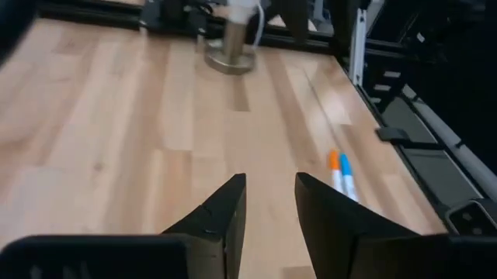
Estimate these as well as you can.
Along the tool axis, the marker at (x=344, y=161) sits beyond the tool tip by 22 centimeters.
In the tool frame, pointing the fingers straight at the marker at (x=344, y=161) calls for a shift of 12 centimeters right and 9 centimeters down.
